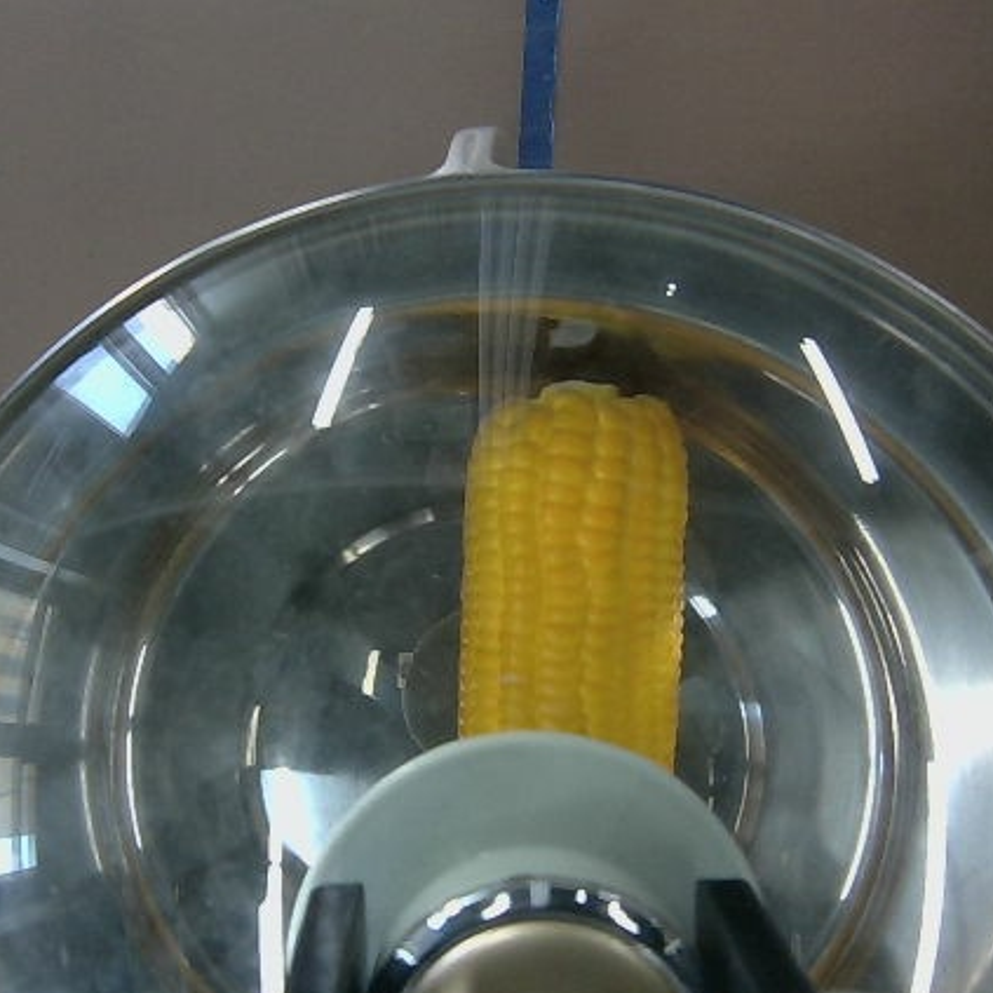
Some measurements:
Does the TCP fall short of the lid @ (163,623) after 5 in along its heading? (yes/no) No.
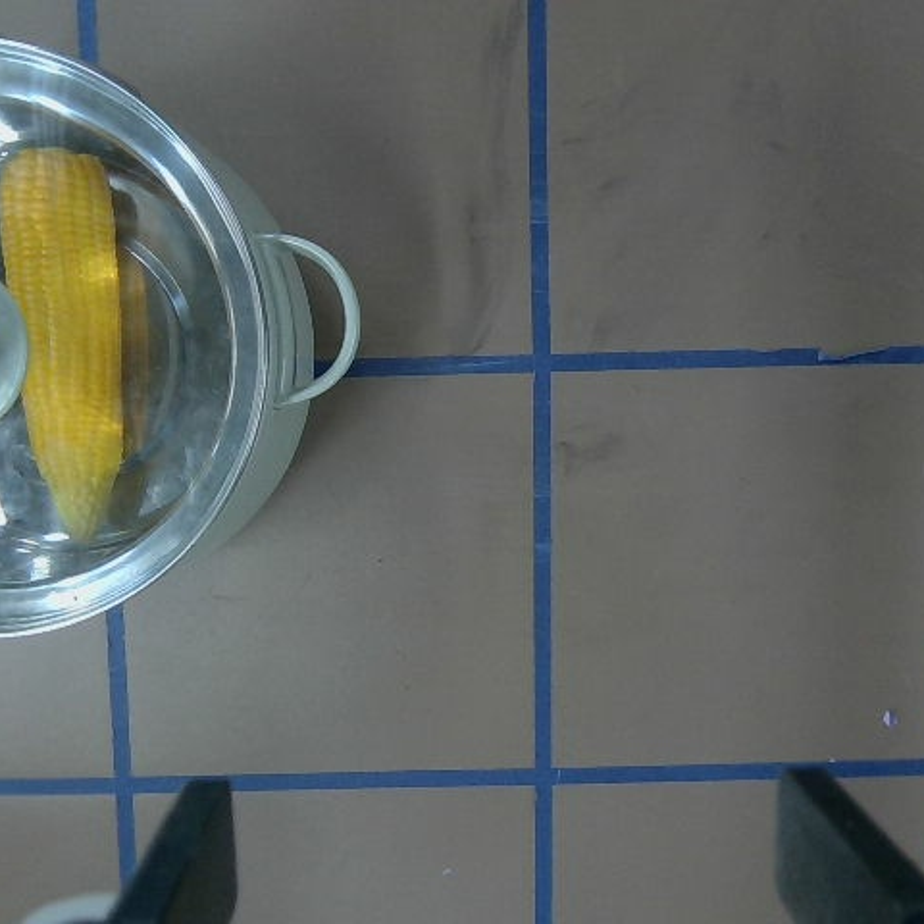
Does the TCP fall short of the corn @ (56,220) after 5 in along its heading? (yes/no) Yes.
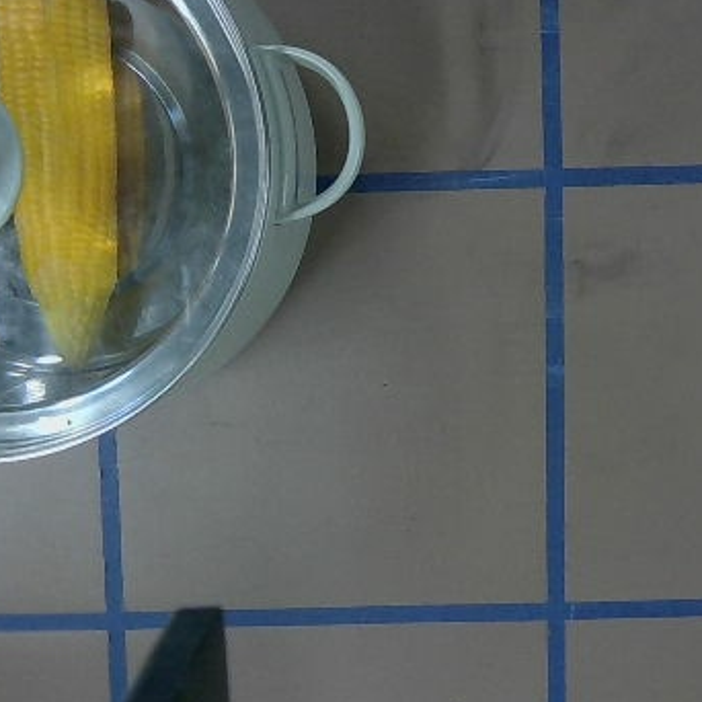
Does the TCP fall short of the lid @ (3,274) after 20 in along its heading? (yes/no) No.
